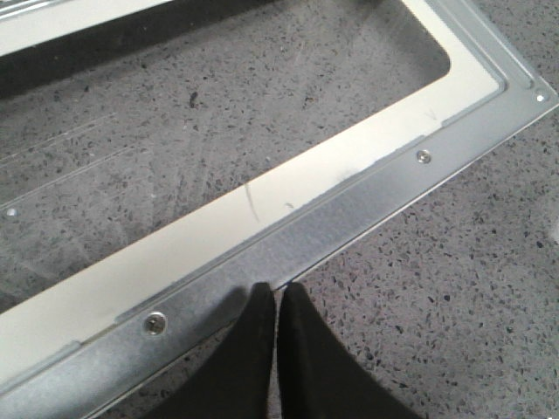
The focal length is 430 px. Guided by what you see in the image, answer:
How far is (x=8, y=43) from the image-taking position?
0.549 feet

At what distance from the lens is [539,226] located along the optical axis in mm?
214

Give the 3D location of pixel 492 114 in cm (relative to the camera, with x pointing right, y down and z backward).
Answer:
(9.5, -3.5, -19.4)

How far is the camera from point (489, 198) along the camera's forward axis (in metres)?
0.216

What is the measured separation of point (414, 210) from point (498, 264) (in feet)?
0.146

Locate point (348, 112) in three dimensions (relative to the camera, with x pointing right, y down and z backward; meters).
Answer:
(0.036, -0.042, -0.224)

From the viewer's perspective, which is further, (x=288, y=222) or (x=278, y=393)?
(x=288, y=222)

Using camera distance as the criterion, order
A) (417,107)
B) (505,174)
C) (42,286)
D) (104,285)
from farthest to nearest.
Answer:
1. (505,174)
2. (417,107)
3. (42,286)
4. (104,285)

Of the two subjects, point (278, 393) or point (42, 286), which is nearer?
point (278, 393)

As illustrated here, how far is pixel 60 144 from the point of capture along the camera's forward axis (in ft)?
0.628

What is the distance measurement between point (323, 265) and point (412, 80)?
0.116 meters

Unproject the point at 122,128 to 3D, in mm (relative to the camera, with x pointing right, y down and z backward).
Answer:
(-72, -29, -199)

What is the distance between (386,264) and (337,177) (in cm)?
5.1

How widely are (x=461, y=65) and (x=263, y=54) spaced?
9.9 centimetres

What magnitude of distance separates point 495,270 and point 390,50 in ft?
0.430

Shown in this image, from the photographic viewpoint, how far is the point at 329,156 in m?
0.172

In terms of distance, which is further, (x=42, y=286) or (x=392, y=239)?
(x=392, y=239)

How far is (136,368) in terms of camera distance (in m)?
0.129

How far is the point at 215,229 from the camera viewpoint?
15.2 centimetres

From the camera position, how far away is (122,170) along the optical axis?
19.1 cm

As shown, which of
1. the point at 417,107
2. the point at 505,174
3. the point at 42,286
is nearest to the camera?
the point at 42,286

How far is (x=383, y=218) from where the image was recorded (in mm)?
164

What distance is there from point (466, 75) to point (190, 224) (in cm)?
14.4
